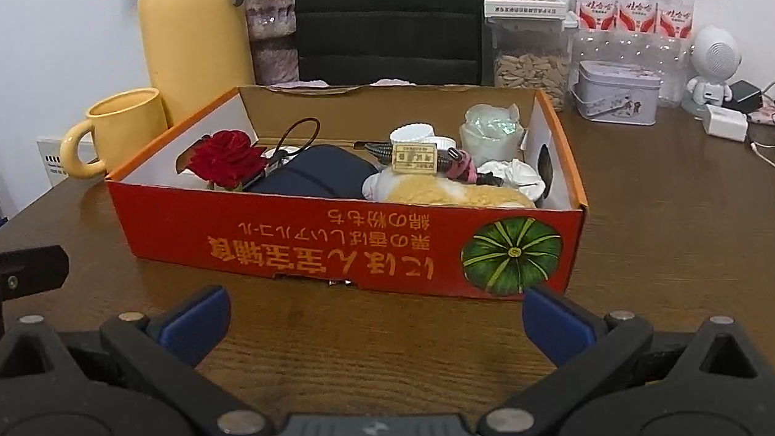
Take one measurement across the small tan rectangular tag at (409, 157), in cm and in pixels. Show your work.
Actual size: about 3.2 cm
Edges: (391, 157), (438, 159)
Size in pixels = sqrt((438 - 391)^2 + (159 - 157)^2) = 47 px
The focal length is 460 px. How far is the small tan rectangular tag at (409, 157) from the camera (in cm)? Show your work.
Depth = focal length * actual size / size in pixels = 460 * 3.2 / 47 = 31.3 cm
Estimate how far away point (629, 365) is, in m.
0.071
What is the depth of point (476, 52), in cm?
56.6
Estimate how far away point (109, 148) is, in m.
0.458
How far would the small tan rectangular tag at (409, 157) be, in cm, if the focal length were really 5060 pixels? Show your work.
Depth = focal length * actual size / size in pixels = 5060 * 3.2 / 47 = 344.5 cm
